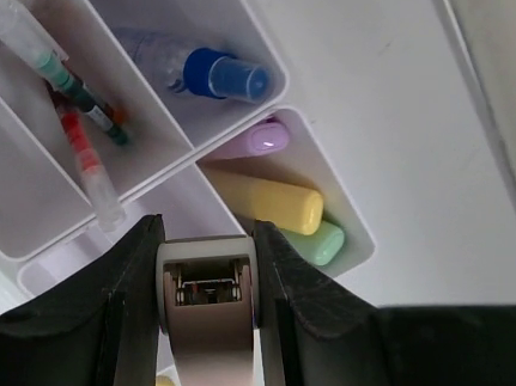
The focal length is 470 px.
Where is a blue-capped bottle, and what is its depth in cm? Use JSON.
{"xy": [181, 66], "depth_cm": 22.3}
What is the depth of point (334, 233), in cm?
24.4
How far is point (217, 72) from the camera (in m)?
0.211
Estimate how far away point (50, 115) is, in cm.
28.4
